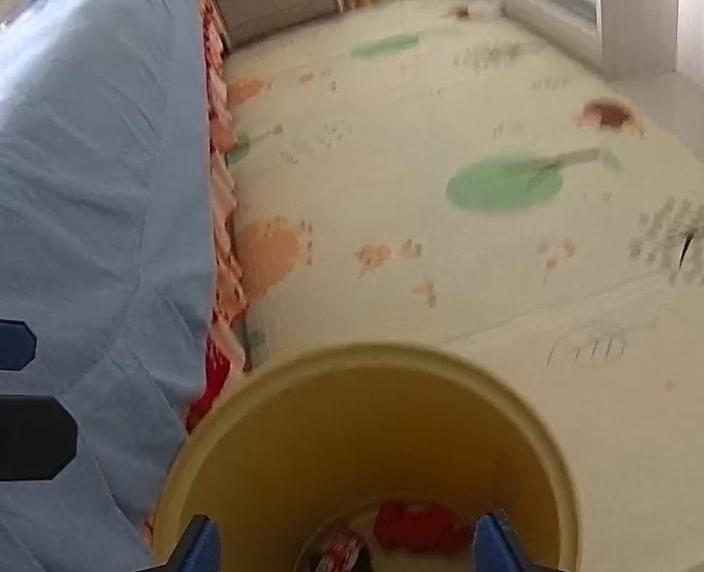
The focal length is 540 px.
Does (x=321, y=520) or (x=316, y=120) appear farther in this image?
(x=316, y=120)

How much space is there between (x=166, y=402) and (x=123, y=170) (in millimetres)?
232

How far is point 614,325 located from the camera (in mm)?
671

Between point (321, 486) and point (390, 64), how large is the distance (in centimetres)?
117.0

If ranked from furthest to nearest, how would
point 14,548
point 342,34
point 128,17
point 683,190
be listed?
point 342,34
point 683,190
point 128,17
point 14,548

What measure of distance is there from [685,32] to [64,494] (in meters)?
1.436

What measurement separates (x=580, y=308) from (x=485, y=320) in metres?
0.138

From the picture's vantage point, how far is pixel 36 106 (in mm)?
364

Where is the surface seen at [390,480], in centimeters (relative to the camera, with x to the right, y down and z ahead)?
(4.2, 20.4, 53.8)

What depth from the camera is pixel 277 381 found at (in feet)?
1.323

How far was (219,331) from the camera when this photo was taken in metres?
0.591

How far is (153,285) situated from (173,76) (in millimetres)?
491

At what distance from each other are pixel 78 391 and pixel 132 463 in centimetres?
6.3

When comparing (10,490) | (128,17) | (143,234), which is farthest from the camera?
(128,17)

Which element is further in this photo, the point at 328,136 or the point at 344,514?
the point at 328,136

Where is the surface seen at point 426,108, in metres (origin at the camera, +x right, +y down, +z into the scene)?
(0.163, -0.398, 1.141)

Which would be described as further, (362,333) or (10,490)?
(362,333)

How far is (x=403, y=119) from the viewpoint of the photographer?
1128 millimetres

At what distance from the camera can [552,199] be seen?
860 mm

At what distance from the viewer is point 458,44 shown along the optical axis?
1.367m

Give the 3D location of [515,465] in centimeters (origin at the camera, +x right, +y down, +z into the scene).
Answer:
(12.4, 13.1, 37.3)

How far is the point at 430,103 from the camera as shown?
3.797ft

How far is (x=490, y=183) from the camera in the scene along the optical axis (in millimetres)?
921
